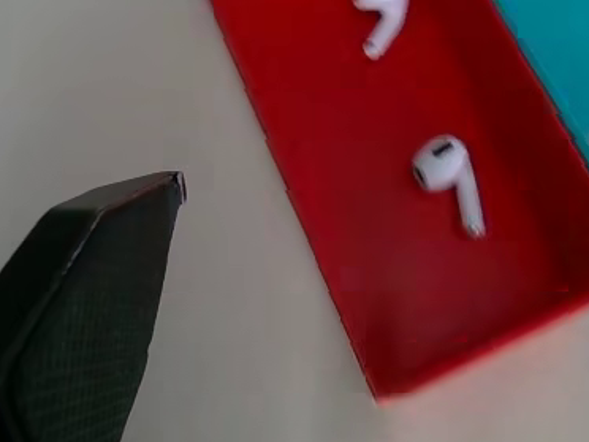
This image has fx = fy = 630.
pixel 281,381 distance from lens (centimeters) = 18
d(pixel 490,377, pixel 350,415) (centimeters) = 4
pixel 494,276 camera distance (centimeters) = 20
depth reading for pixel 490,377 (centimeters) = 19
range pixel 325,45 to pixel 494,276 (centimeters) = 10
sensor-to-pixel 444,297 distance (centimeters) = 20
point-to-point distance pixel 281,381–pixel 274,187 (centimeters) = 6
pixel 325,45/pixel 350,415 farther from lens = pixel 325,45
